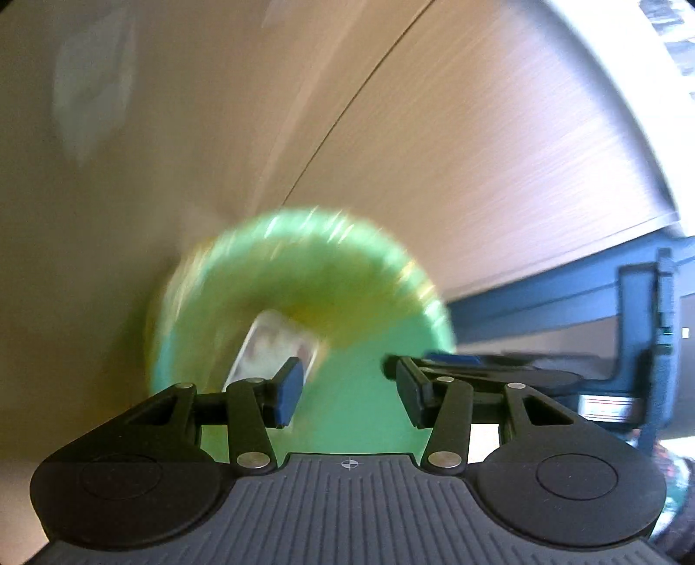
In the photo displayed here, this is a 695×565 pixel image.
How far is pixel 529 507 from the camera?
0.138ft

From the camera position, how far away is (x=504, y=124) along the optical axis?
27.3 cm

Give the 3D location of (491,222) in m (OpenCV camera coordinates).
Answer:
(0.187, -0.086, 0.396)

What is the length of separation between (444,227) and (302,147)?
22.3cm

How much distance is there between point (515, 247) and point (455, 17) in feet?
1.041

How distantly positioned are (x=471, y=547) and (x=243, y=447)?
52mm

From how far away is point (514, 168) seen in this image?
1.026 ft

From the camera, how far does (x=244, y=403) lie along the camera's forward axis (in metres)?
0.085

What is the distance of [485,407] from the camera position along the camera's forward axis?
0.089 m

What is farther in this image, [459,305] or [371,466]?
[459,305]

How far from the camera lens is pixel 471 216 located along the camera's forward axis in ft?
1.318

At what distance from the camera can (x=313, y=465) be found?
0.059 metres

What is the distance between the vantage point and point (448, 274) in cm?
53.5

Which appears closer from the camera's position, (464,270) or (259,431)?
(259,431)

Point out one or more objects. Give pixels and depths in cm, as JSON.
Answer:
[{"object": "blue bar", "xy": [543, 300], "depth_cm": 46.5}]

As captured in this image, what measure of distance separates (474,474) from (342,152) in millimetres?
396

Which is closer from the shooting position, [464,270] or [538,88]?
[538,88]

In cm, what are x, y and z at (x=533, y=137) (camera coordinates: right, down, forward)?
(18.7, -15.4, 26.9)
